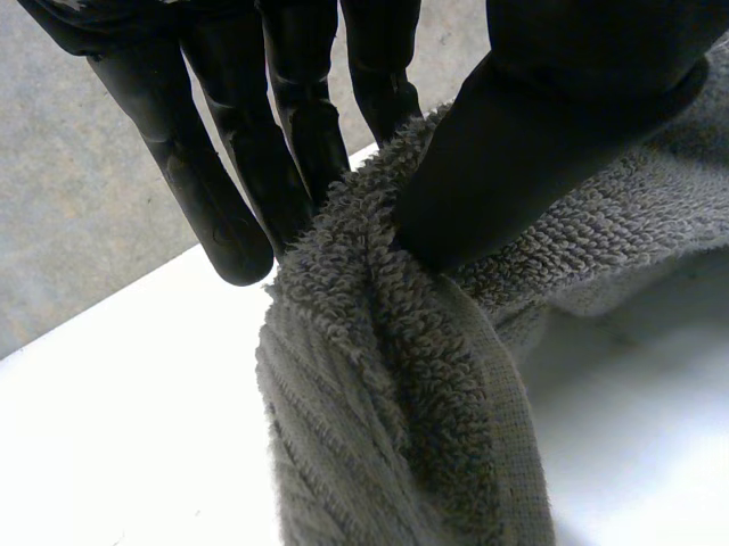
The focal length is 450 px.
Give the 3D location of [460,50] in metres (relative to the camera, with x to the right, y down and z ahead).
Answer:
(0.190, -0.453, 0.888)

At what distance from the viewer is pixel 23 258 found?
2.181ft

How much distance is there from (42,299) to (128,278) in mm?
124

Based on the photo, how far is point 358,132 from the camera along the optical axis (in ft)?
2.76

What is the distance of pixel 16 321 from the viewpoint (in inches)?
26.84

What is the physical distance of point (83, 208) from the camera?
68.1 centimetres

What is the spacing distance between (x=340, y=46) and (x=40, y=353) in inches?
26.81

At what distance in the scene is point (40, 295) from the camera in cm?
68.6

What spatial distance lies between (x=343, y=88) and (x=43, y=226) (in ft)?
1.76

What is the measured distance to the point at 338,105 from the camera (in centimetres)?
81.0

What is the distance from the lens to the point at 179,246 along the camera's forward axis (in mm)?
755

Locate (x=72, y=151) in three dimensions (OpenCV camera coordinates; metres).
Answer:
(-0.435, -0.185, 0.656)

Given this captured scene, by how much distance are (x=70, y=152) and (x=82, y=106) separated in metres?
0.07

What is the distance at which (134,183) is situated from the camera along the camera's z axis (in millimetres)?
702

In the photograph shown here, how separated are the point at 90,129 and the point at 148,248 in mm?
196

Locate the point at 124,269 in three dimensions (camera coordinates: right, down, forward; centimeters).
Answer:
(-39.4, -1.3, 72.8)

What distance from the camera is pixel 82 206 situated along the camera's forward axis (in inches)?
26.78

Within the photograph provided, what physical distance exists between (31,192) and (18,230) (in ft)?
0.19
